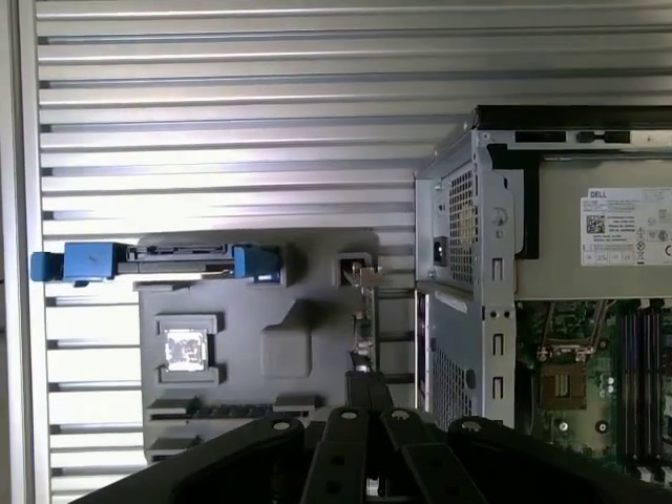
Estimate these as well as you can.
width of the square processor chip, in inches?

1.4 inches

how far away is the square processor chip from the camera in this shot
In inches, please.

14.2 inches

